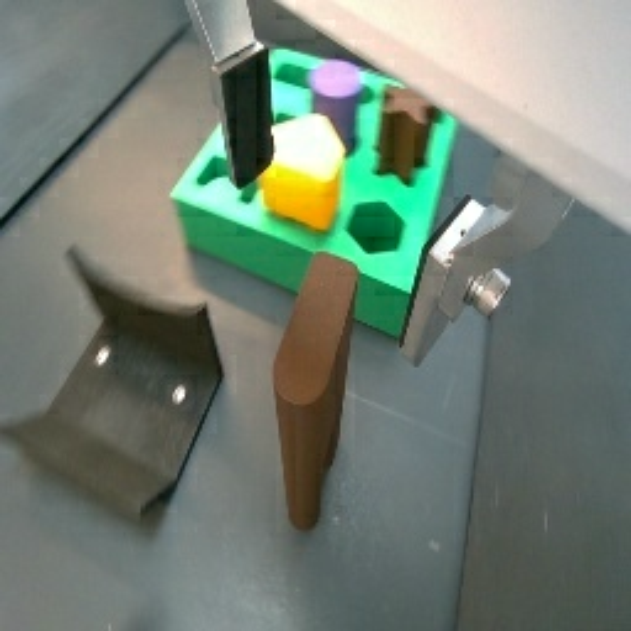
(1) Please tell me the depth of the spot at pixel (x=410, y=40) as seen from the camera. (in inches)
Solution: 2.9
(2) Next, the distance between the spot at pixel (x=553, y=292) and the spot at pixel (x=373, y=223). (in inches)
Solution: 6.2
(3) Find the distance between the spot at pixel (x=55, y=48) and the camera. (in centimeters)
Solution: 46.7
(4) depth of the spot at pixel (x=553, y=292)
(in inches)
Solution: 12.2
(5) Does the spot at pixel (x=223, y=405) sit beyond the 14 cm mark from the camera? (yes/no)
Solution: Yes
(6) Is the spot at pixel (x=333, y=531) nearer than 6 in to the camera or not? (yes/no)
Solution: No
